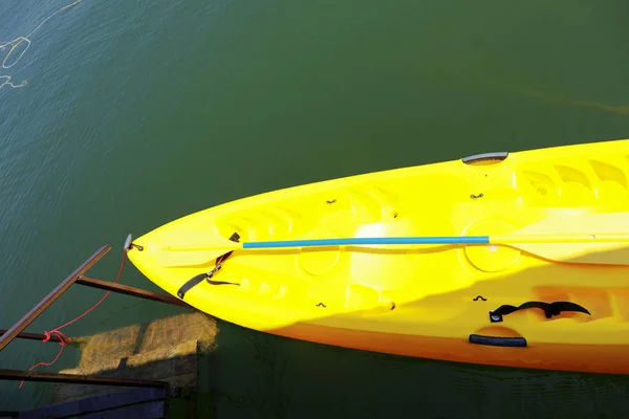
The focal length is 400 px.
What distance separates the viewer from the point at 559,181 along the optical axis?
3465 mm

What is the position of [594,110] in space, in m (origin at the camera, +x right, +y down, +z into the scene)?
(3.14, -1.11, 4.51)

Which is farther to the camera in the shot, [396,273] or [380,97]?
[380,97]

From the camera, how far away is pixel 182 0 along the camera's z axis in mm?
7742

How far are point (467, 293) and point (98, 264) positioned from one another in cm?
428

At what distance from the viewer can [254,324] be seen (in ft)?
11.9

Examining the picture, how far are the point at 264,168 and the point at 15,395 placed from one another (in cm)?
376

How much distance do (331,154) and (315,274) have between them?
194 cm

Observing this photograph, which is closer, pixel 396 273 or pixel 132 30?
pixel 396 273

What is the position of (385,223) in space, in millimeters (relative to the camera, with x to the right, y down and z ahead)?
(687, 137, 3916)

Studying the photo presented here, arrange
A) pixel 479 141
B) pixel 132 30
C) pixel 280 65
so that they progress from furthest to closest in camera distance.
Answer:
1. pixel 132 30
2. pixel 280 65
3. pixel 479 141

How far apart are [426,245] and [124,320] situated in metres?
3.43

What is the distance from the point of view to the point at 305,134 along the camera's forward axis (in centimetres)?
545

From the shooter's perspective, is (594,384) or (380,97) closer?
(594,384)

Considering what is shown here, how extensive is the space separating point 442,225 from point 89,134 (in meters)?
5.73

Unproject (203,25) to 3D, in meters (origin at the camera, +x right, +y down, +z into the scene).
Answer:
(-1.98, -3.29, 7.22)

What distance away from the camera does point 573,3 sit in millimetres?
5391

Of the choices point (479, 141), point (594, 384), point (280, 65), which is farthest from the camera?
point (280, 65)

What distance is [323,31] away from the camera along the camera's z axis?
6.36 metres

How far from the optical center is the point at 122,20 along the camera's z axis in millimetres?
7996

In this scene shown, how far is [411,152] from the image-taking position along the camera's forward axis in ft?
16.1

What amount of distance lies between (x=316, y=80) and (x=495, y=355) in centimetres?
435

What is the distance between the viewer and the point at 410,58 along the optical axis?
5645 millimetres
